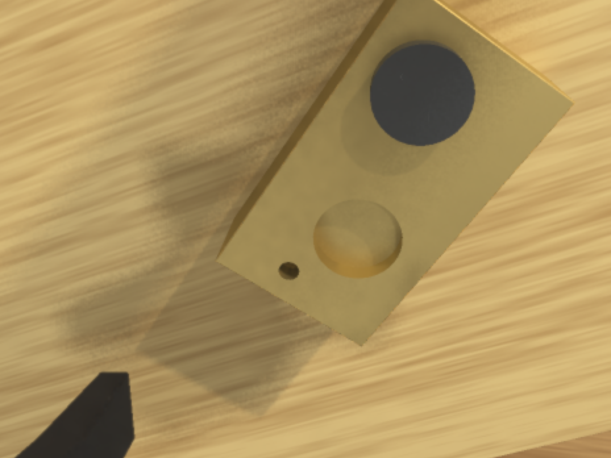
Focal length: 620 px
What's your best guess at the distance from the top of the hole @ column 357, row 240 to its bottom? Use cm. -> 0.8
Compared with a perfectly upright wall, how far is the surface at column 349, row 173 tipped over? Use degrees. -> 90
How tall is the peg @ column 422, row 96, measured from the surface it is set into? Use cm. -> 0.8
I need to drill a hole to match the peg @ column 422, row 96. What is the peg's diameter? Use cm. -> 3.6
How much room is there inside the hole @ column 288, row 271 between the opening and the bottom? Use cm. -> 0.9
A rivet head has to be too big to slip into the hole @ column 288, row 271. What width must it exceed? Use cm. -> 0.9
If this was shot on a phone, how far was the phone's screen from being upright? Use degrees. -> 62
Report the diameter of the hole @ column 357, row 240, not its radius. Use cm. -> 3.6
